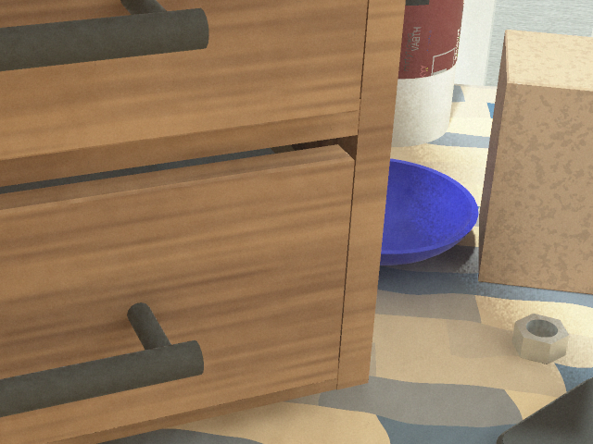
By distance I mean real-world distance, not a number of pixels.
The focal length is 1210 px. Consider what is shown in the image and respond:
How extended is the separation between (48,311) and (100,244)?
2.8 centimetres

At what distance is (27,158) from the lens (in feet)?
1.21

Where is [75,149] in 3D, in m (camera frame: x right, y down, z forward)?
(-0.066, -0.022, 0.362)

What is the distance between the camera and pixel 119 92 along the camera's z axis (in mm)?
358

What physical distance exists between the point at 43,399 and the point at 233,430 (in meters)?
0.10

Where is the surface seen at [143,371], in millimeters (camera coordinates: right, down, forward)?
(-46, 45, 367)

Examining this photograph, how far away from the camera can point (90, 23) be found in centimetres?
31.1

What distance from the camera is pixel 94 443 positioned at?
43.3cm

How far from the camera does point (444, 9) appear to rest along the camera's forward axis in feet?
2.07

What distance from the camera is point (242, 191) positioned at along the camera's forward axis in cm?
39.3

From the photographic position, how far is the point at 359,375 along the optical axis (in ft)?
1.54

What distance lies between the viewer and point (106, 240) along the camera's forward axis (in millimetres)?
380

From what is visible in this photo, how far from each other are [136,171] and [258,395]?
18.2 cm

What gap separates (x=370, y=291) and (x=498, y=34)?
206.4cm

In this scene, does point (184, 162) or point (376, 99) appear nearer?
point (376, 99)
